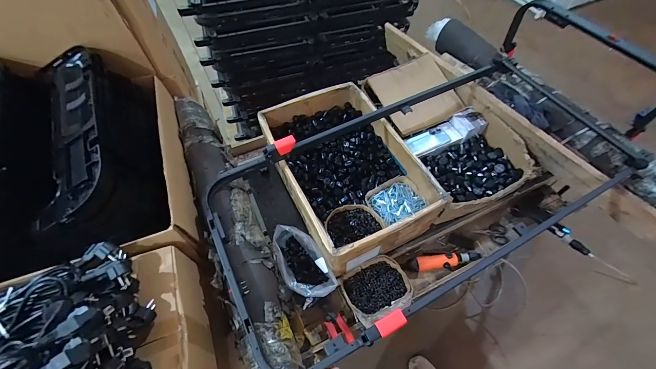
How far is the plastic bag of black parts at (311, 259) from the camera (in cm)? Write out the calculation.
Endpoints: (278, 224), (320, 297)
Real span ≈ 22.5 cm
Span in pixels = √((320 − 278)² + (297 − 224)²) = 84 px
Focal length ≈ 290 px
Distance from the camera = focal length × real span ÷ span in pixels = 290 × 22.5 ÷ 84 = 77.7 cm
